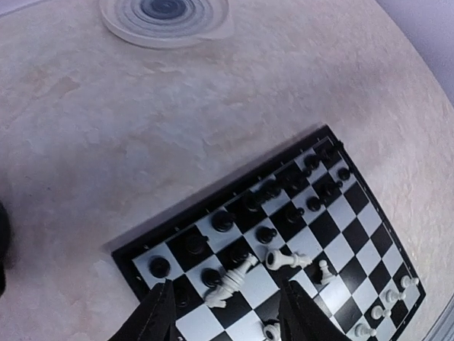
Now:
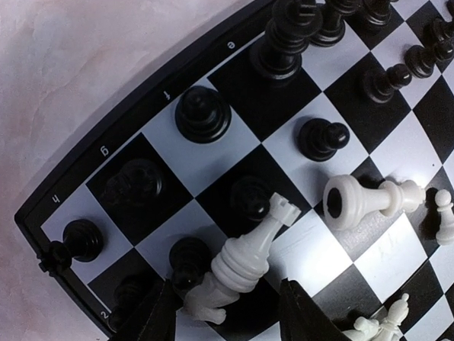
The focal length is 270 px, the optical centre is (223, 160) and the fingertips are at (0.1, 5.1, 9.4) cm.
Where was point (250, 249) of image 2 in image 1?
[240, 272]
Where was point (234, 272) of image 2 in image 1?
[234, 281]
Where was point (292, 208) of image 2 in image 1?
[255, 258]
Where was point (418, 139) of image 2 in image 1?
[310, 238]
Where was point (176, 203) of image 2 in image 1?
[206, 255]
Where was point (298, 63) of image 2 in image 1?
[259, 205]
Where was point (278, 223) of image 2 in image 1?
[250, 264]
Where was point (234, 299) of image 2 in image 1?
[231, 295]
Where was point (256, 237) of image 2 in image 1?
[241, 268]
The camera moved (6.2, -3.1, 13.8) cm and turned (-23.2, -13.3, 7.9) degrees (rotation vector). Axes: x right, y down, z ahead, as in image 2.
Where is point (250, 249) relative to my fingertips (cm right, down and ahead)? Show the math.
Same point in image 1: (240, 272)
Lens distortion: too large to triangulate
Estimated depth ≈ 8.4 cm
Right of the camera = (x - centre x) * depth / focal length = (250 - 223) * 8.4 / 270 = 0.8 cm
Down from the camera = (y - centre y) * depth / focal length = (249 - 160) * 8.4 / 270 = 2.8 cm
Offset = (right, down, depth) - fingertips = (0.8, 2.8, 8.4) - (0.1, 5.1, 9.4) = (0.7, -2.3, -1.0) cm
Between the fingers? no
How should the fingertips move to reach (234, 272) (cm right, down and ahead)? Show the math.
Same point in image 1: (234, 281)
Lens distortion: too large to triangulate
Estimated depth ≈ 8.4 cm
Right of the camera ≈ 0.4 cm
Down from the camera ≈ 3.7 cm
Offset = (right, down, depth) - fingertips = (0.4, 3.7, 8.4) - (0.1, 5.1, 9.4) = (0.3, -1.4, -1.0) cm
Between the fingers? maybe
